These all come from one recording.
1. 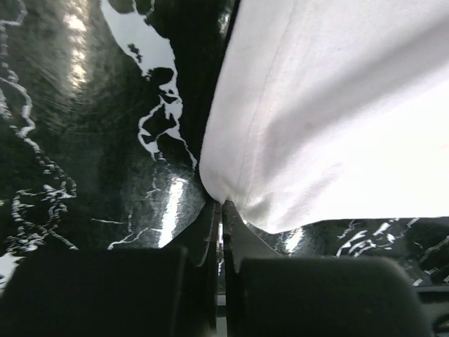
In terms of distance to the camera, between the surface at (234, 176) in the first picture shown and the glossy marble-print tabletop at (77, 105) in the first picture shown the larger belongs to the surface at (234, 176) in the first picture shown.
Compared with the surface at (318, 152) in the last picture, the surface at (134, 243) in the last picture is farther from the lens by 1.1 inches.
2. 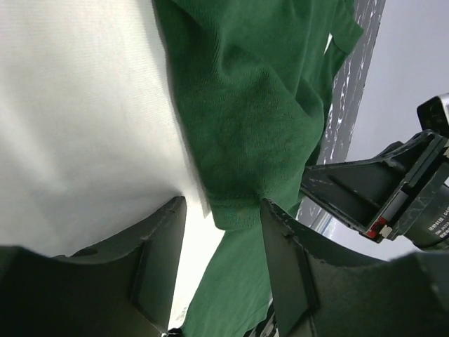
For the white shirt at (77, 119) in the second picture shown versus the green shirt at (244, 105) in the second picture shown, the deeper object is the green shirt.
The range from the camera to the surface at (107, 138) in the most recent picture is 3.9 inches.
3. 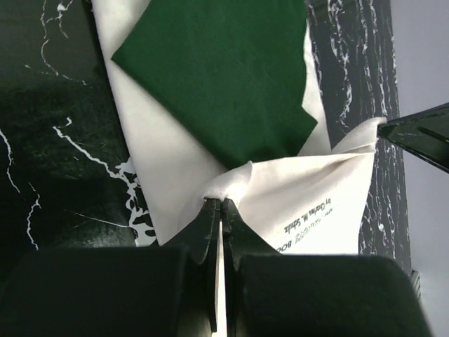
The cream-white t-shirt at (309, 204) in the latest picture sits 8.3 inches from the camera.
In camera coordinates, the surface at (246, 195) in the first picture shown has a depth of 5.8 inches.
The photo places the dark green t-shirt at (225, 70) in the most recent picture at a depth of 8.4 inches.
